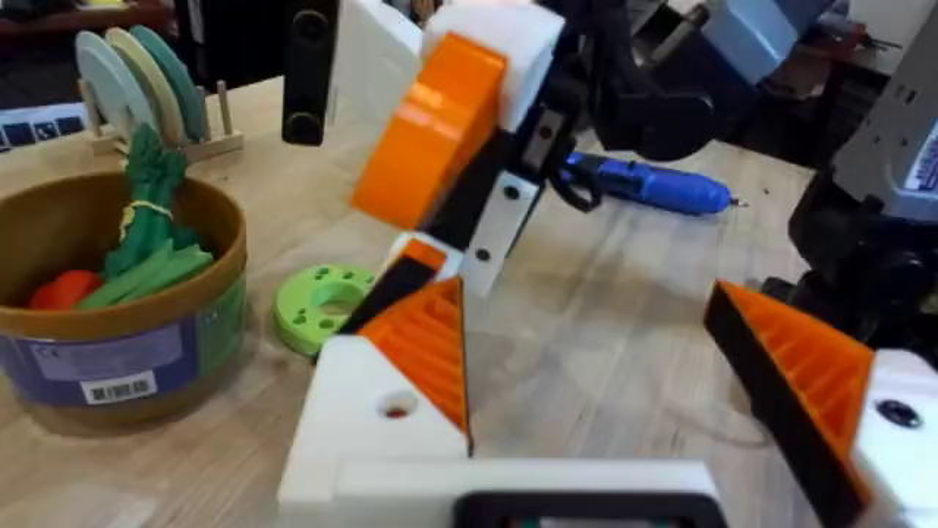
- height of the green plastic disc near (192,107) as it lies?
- 11.7 cm.
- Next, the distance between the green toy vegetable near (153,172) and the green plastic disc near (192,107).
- 24.6 cm.
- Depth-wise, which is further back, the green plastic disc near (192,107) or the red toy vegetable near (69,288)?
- The green plastic disc.
